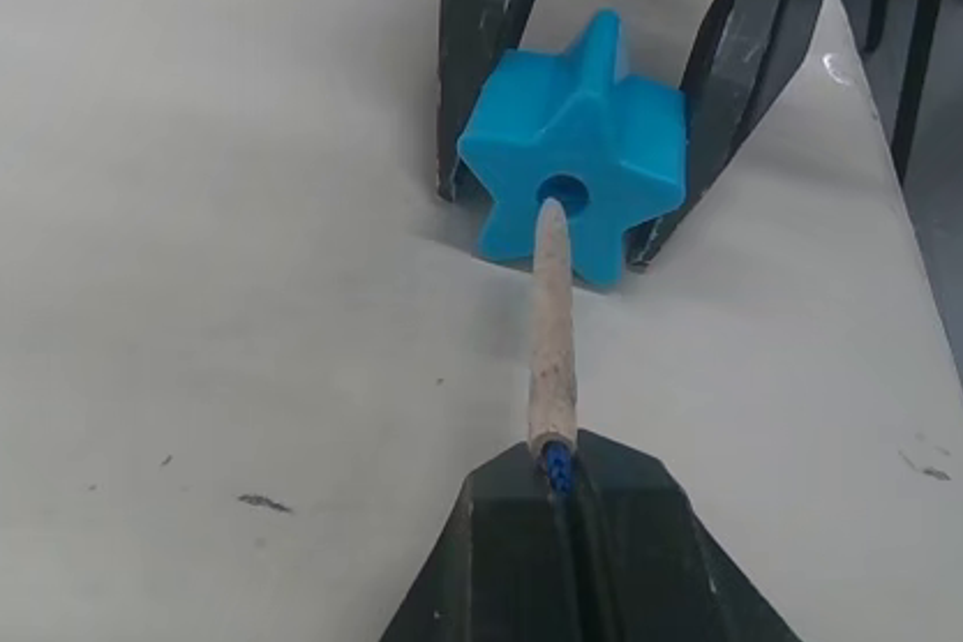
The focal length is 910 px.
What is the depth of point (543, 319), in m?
0.11
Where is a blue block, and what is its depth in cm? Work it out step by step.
Position in the image: (583, 132)
Opposite edges: (460, 148), (684, 148)
Apparent size = 684 - 460 = 224 px
Actual size ~ 3.3 cm
Distance = focal length * actual size / apparent size = 910 * 3.3 / 224 = 13.4 cm
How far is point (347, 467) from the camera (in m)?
0.12
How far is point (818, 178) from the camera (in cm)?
18.1
